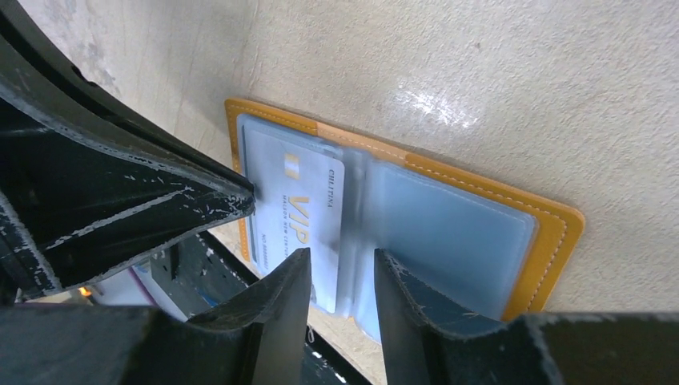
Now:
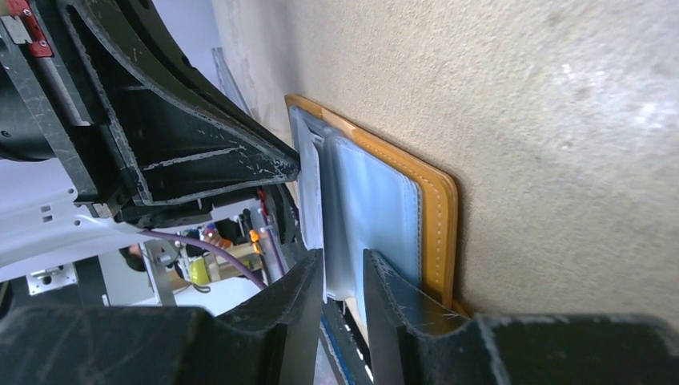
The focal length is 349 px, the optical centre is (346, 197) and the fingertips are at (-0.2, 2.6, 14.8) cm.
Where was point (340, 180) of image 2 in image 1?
[367, 202]
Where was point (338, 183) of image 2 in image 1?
[363, 205]
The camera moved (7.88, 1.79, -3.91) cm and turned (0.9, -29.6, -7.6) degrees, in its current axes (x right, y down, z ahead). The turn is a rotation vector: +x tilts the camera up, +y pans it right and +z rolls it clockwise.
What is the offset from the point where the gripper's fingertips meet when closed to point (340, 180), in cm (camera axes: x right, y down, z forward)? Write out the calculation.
In image 1: (367, 202)
Lens distortion: small
Corrected for the turn = (367, 202) rotated by (-0.9, 29.6, 7.6) degrees = (571, 226)
Parallax in x = 571 - 340 = 231 px
Pixels from centre = 571 - 346 = 225 px
Depth = (focal length * move right - pixels from centre * move ahead) / parallax = (349 * 7.88 - 225 * (-3.91)) / 231 = (2750.12 - (-879.75)) / 231 = 3629.87 / 231 = 15.7 cm
Right of the camera = (x - centre x) * depth / focal length = (340 - 346) * 15.7 / 349 = -0.3 cm
Down from the camera = (y - centre y) * depth / focal length = (180 - 197) * 15.7 / 349 = -0.8 cm
From the fingertips = (right, down, depth) - fingertips = (-0.3, -0.8, 15.7) - (-0.2, 2.6, 14.8) = (-0.1, -3.4, 0.9) cm
Between the fingers? no
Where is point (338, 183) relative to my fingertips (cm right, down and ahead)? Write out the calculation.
In image 1: (363, 205)
Lens distortion: small
Corrected for the turn = (363, 205) rotated by (-0.9, 29.6, 7.6) degrees = (565, 229)
Parallax in x = 565 - 338 = 227 px
Pixels from centre = 565 - 346 = 219 px
Depth = (focal length * move right - pixels from centre * move ahead) / parallax = (349 * 7.88 - 219 * (-3.91)) / 227 = (2750.12 - (-856.29)) / 227 = 3606.41 / 227 = 15.9 cm
Right of the camera = (x - centre x) * depth / focal length = (338 - 346) * 15.9 / 349 = -0.4 cm
Down from the camera = (y - centre y) * depth / focal length = (183 - 197) * 15.9 / 349 = -0.6 cm
From the fingertips = (right, down, depth) - fingertips = (-0.4, -0.6, 15.9) - (-0.2, 2.6, 14.8) = (-0.2, -3.2, 1.1) cm
Between the fingers? no
